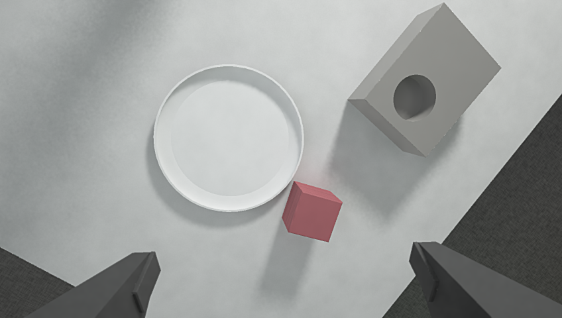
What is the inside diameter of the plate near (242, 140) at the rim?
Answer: 15.6 centimetres.
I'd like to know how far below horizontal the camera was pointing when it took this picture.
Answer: 77 degrees.
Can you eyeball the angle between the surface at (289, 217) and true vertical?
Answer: 1 degree.
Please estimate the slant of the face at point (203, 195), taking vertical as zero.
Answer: 71 degrees.
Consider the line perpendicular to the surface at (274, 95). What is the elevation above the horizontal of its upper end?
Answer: 74 degrees.
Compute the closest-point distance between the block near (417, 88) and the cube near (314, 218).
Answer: 9.4 centimetres.
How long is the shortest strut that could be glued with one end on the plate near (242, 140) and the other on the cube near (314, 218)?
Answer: 0.6 centimetres.
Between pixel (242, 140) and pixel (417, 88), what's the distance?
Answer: 20.3 centimetres.
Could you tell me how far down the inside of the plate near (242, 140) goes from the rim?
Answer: 0.9 centimetres.
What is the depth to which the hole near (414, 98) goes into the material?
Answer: 2.3 centimetres.
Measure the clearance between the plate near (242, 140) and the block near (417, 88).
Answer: 6.0 centimetres.
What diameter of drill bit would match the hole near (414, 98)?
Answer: 4.8 centimetres.
